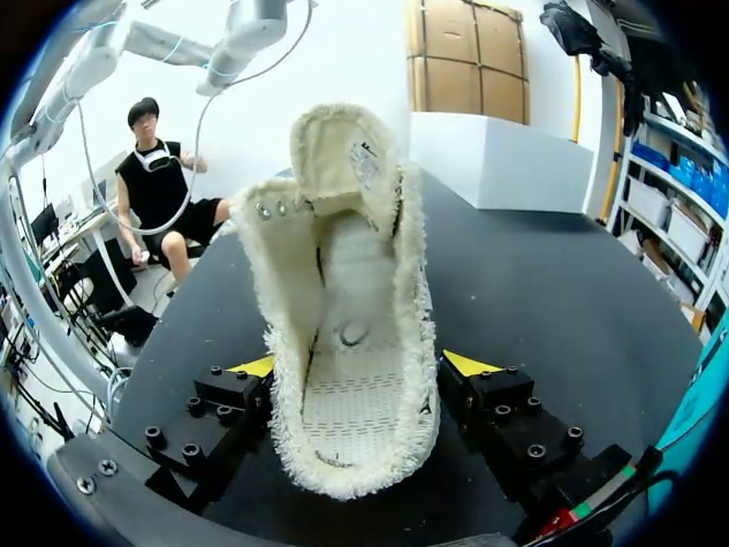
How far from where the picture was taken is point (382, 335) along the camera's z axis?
135mm

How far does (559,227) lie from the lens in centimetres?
28.8

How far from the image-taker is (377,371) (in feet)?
0.391

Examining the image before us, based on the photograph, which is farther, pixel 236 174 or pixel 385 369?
pixel 236 174

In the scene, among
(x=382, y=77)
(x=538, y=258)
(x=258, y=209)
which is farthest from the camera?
(x=382, y=77)

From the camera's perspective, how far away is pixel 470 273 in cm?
20.8

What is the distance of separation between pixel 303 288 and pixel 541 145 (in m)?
0.398

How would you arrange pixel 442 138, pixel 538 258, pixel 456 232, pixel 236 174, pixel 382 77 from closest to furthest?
1. pixel 538 258
2. pixel 456 232
3. pixel 442 138
4. pixel 382 77
5. pixel 236 174

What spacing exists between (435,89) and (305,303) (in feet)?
4.707

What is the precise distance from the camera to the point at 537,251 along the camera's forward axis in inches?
9.20

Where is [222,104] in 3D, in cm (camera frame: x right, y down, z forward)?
(-90.0, -106.3, 106.4)

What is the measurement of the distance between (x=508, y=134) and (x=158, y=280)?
2172 mm

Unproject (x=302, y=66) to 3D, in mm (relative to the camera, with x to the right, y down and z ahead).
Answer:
(-368, -1206, 1002)

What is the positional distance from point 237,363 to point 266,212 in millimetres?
100

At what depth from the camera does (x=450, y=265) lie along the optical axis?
0.718 feet

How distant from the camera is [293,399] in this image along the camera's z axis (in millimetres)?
84

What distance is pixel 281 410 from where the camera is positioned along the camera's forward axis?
0.079 meters

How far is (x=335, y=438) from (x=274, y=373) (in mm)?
40

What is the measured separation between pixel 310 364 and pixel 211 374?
0.062 metres

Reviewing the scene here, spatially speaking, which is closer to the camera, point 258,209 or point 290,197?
point 258,209

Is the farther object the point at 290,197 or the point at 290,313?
the point at 290,197

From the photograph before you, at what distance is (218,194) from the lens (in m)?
1.426

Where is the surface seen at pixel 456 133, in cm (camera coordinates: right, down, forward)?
(15.2, -23.3, 33.5)
